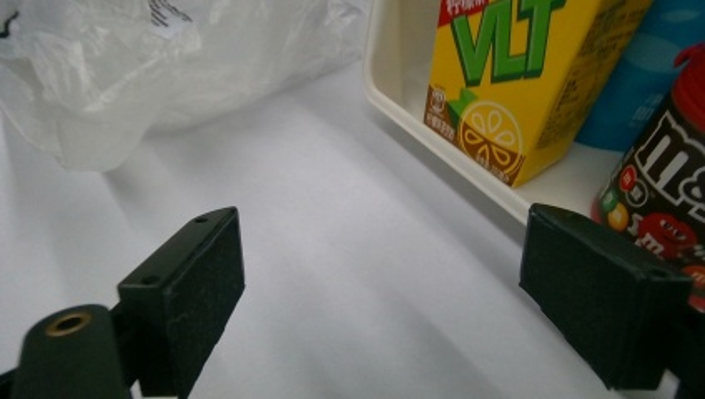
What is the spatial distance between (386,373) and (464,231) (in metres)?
0.069

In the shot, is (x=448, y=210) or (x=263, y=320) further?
(x=448, y=210)

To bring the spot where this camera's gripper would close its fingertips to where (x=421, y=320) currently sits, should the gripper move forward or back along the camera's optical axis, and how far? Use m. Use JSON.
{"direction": "forward", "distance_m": 0.022}

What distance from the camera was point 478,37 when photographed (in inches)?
5.84

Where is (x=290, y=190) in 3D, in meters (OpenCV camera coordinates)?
(-0.030, -0.005, 0.178)

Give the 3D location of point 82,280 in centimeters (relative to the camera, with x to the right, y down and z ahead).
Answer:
(-11.3, 3.3, 15.1)

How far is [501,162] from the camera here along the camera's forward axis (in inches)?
6.55

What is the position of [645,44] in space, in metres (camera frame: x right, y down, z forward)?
(0.121, -0.064, 0.147)

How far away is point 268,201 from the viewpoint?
0.571 feet

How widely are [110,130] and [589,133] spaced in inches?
8.70

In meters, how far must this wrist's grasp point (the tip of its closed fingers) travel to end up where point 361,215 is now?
0.054

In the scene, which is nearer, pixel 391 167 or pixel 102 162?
pixel 102 162

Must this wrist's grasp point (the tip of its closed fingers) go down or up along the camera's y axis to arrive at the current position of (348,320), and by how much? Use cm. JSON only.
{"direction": "down", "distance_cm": 3.6}

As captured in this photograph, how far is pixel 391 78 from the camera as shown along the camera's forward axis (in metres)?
0.194

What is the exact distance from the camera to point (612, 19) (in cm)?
11.9

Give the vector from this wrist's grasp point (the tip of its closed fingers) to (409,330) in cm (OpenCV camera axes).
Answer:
(1.2, 3.9, 1.9)

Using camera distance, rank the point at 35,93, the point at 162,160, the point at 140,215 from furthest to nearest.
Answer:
1. the point at 162,160
2. the point at 140,215
3. the point at 35,93

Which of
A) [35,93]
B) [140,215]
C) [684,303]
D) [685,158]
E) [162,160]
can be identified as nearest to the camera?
[684,303]

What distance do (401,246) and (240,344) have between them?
74 millimetres

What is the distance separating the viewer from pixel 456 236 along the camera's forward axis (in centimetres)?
15.7

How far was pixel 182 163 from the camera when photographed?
0.193 m

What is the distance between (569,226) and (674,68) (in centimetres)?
12.1

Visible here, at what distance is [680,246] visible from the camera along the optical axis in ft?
0.376

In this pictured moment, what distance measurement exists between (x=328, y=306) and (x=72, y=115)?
0.118 metres

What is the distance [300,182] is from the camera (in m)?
0.181
